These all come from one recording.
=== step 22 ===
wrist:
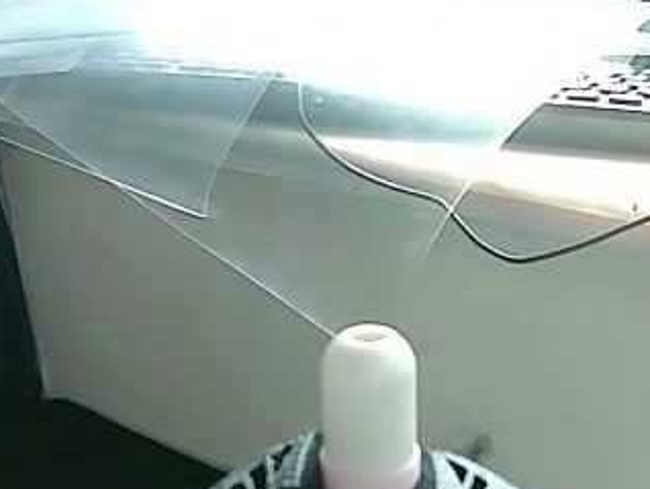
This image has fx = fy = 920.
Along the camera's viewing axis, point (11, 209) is 78.4 cm out.
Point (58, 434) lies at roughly 77.8 cm from the camera.
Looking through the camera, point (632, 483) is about 47.2 cm away.
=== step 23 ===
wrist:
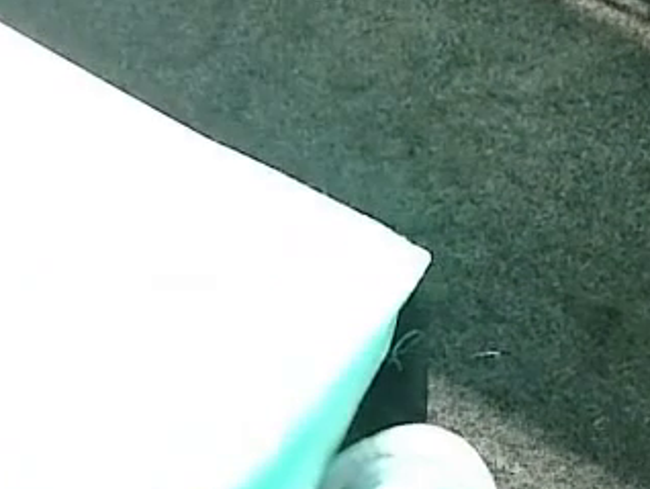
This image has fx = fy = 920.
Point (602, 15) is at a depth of 24.3 cm.
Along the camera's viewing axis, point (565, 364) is 22.1 cm out.
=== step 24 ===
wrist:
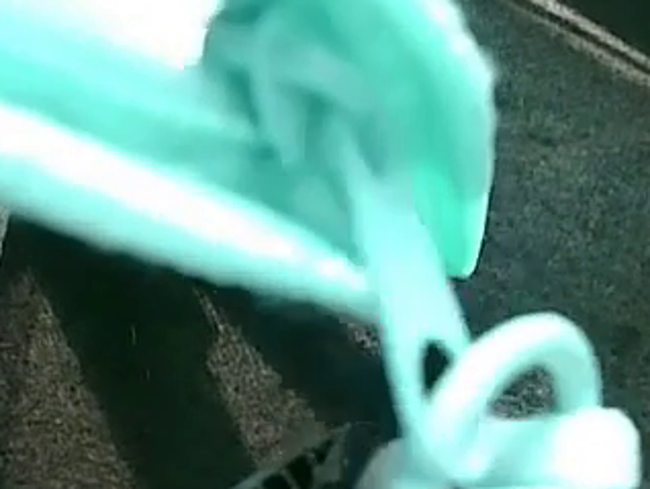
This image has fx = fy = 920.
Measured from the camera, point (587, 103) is 27.7 cm away.
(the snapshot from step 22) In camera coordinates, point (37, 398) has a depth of 83.9 cm.
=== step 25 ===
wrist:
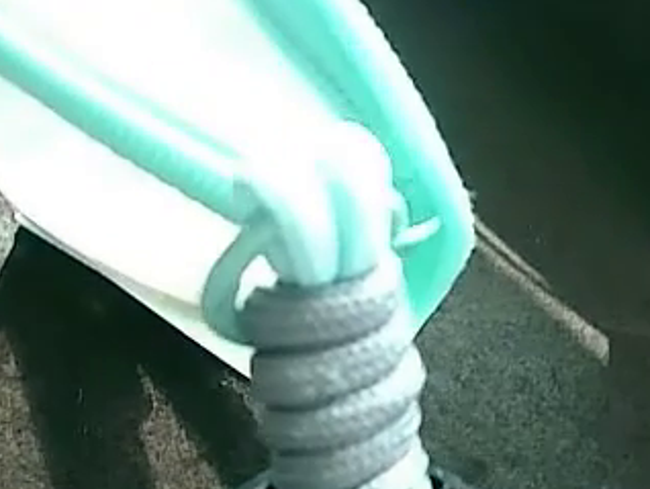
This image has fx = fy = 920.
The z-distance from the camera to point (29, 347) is 30.0 cm.
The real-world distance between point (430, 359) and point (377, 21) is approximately 15.6 cm.
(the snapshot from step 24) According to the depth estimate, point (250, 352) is 24.8 cm from the camera.
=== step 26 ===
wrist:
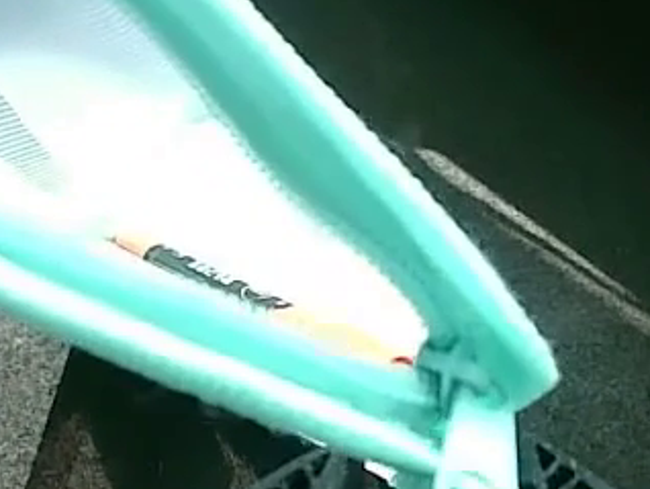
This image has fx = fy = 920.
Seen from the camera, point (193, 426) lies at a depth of 29.3 cm.
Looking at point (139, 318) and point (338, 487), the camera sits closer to point (139, 318).
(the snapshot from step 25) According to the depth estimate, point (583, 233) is 36.6 cm from the camera.
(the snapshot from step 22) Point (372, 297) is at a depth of 54.6 cm.
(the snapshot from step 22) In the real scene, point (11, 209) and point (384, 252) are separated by 38.2 cm, point to point.
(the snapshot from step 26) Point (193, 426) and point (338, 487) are 18.1 cm apart.
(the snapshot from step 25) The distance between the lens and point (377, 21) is 40.2 cm.
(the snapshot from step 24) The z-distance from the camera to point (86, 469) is 23.7 cm.
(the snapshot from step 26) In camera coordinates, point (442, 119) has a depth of 35.6 cm.
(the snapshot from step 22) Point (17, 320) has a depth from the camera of 82.6 cm.
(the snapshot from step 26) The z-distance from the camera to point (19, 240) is 8.5 cm.
